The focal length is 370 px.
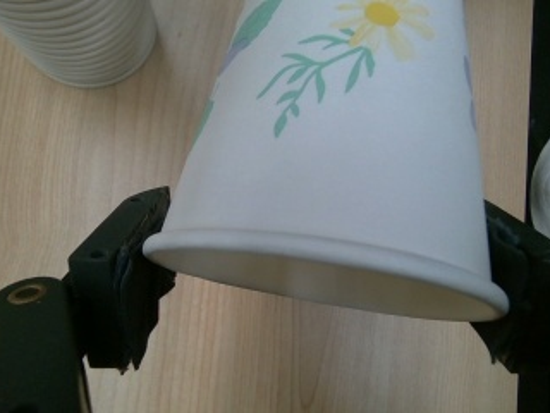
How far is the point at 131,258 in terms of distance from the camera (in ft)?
0.235

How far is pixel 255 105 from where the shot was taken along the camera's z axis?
6.7 centimetres

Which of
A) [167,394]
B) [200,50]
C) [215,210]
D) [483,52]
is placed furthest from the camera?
[483,52]

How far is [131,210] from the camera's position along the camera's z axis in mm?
82

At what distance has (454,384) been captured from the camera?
8.49 inches

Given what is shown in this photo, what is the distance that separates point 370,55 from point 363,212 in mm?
29

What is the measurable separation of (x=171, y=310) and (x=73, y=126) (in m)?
0.113

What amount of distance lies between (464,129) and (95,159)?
7.30 inches

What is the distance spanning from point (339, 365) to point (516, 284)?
0.156 m

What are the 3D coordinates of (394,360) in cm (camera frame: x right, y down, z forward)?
(6.7, 8.7, 21.2)

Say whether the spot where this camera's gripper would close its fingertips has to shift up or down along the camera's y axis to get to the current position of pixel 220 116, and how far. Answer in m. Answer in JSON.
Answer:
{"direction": "up", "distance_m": 0.025}

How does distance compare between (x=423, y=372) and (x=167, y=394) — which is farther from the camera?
(x=423, y=372)

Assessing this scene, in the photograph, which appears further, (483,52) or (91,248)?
(483,52)

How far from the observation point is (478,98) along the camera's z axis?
0.779ft

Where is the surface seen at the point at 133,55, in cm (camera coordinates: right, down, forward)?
(-7.5, -7.9, 19.3)

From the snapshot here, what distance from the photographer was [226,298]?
20.2 cm

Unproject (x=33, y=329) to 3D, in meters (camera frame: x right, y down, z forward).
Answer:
(-0.038, 0.019, 0.057)

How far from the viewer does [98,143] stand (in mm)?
200

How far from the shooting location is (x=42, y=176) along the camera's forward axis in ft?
0.636

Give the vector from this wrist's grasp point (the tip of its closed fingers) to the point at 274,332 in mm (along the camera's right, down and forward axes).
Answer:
(-6, 61, 90)

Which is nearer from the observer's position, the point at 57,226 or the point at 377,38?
the point at 377,38

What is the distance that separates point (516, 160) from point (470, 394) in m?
0.143

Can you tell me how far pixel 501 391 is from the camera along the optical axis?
0.720 ft

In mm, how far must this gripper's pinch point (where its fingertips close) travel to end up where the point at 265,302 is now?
102

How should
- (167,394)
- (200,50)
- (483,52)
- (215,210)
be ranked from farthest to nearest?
1. (483,52)
2. (200,50)
3. (167,394)
4. (215,210)

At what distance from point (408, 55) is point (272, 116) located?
0.027 meters

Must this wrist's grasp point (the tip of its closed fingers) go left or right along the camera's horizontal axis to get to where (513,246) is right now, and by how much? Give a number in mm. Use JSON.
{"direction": "right", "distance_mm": 39}
